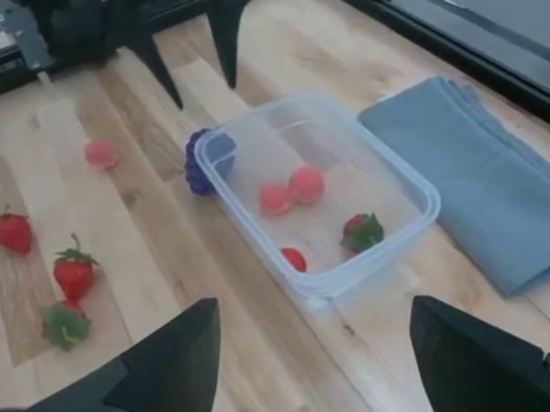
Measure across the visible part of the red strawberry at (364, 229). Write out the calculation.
Physical span ≈ 3.5 cm
Edge pixels: (341, 243), (378, 222)
Apparent span = √((378 − 341)² + (243 − 222)²) = 43 px
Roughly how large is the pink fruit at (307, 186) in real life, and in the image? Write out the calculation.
Physical span ≈ 3.4 cm
Edge pixels: (307, 165), (307, 203)
Apparent span = 203 − 165 = 38 px
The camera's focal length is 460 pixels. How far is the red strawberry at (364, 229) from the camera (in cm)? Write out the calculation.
Depth = focal length × physical span / apparent span = 460 × 3.5 / 43 = 37.4 cm
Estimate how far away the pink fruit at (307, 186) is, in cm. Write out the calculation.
Depth = focal length × physical span / apparent span = 460 × 3.4 / 38 = 41.2 cm
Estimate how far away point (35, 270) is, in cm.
41.0
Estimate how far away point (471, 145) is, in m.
0.430
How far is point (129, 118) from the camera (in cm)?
53.4
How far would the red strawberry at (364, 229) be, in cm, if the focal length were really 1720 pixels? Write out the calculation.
Depth = focal length × physical span / apparent span = 1720 × 3.5 / 43 = 140.0 cm
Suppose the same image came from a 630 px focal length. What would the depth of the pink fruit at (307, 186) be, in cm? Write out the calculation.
Depth = focal length × physical span / apparent span = 630 × 3.4 / 38 = 56.4 cm
